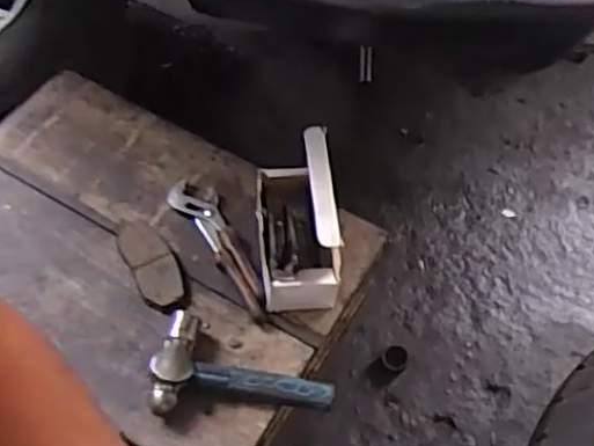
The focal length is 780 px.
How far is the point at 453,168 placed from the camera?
1.478 m

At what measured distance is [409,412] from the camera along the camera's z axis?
3.934 feet

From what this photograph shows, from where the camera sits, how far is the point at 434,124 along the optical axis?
1517 millimetres

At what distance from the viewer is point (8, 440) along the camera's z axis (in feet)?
1.521

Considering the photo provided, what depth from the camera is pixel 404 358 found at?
1.241 metres

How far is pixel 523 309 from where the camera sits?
4.345ft

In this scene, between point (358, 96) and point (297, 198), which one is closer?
point (297, 198)

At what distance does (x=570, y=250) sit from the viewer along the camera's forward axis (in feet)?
4.606

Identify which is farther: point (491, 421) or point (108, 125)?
point (491, 421)

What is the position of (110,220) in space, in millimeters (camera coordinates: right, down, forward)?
(-235, -3, 985)

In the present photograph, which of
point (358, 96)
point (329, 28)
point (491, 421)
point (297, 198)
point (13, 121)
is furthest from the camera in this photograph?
point (358, 96)

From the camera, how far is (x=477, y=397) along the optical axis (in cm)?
122.8

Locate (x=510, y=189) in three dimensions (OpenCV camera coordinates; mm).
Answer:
(399, -63, 1460)

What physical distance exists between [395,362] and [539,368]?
235 millimetres

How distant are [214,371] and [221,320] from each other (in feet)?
0.269

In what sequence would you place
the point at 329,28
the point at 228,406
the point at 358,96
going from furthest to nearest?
the point at 358,96, the point at 228,406, the point at 329,28

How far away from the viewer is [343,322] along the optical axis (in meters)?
1.011

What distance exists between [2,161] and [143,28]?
617 mm

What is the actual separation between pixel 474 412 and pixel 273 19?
723 millimetres

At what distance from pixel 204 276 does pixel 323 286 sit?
15.8 centimetres

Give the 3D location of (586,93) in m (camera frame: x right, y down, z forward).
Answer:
(0.604, -0.270, 1.623)

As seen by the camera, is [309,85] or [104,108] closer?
[104,108]

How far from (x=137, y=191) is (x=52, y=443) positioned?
0.570 metres
